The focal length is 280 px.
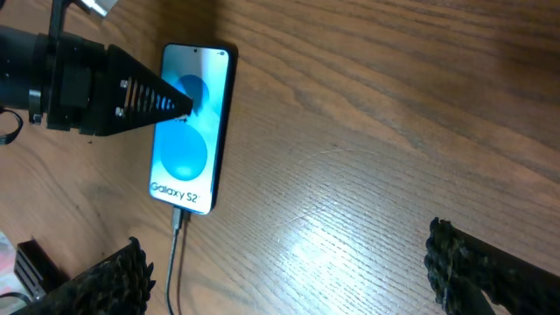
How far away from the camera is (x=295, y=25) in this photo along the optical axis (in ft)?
0.741

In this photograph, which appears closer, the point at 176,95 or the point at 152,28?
the point at 176,95

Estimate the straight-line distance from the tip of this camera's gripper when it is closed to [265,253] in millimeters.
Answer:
164

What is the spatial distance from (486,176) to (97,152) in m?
0.422

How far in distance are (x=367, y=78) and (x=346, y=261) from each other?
0.445 feet

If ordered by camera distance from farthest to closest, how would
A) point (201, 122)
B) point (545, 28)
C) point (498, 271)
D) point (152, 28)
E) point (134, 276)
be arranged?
point (152, 28)
point (201, 122)
point (545, 28)
point (134, 276)
point (498, 271)

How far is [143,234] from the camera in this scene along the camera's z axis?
0.336 m

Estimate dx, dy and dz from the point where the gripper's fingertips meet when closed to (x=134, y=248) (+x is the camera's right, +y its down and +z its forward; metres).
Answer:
(-0.044, -0.006, -0.007)

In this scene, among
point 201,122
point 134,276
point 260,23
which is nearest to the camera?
point 134,276

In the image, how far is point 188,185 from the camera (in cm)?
27.9

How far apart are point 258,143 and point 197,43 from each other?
122 mm

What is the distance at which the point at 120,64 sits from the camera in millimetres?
201

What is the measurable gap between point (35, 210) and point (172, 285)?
0.347 metres

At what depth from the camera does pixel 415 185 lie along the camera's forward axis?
188 millimetres

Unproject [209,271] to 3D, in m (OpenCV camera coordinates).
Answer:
(-0.068, 0.116, 0.285)

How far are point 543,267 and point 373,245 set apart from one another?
92 mm

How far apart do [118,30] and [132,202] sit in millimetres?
210

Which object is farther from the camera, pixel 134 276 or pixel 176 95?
pixel 176 95

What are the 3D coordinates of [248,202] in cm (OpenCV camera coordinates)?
(-2.6, 4.2, 25.6)

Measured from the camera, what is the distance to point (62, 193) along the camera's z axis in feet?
1.417

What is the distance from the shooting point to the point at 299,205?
0.232 metres

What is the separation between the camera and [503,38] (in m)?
0.161

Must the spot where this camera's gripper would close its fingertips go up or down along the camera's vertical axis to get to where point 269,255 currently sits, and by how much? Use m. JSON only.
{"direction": "down", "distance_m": 0.053}

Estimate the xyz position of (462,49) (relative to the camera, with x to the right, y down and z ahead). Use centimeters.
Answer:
(11.3, -6.5, 17.1)

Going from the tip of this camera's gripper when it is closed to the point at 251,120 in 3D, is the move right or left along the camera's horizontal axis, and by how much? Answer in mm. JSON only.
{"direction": "left", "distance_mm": 23}

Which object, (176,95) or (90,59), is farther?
(176,95)

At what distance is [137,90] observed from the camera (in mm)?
221
